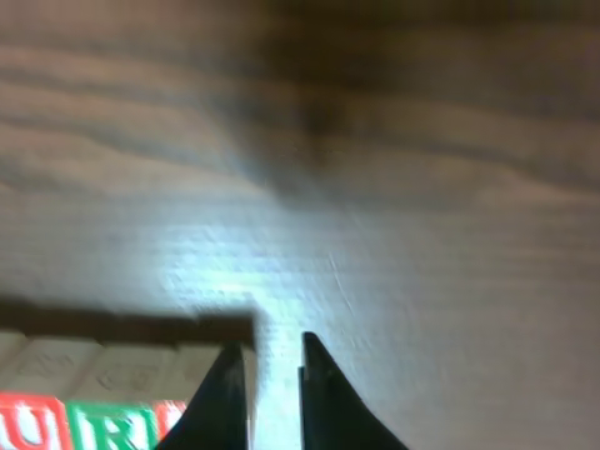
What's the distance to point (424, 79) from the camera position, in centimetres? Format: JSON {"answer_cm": 12.3}
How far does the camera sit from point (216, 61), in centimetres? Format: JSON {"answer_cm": 11.9}
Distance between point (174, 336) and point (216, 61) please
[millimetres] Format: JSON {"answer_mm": 100}
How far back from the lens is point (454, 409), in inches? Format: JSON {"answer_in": 6.5}
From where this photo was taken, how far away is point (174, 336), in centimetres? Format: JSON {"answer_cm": 15.1}
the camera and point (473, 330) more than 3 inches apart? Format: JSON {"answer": true}
